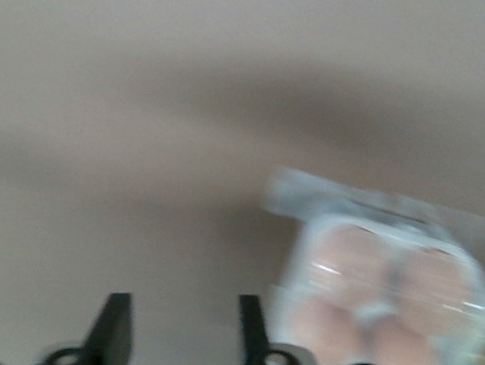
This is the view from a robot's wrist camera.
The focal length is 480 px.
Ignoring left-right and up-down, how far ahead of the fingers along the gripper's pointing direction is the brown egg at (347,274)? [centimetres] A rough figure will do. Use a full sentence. The approach depth from the fingertips to the brown egg at (347,274) is about 10 centimetres.
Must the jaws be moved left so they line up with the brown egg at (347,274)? no
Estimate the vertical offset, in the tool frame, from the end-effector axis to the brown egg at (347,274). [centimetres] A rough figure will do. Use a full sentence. The up/down offset of the brown egg at (347,274) from the tool axis, in the gripper's frame, is 2 centimetres down.
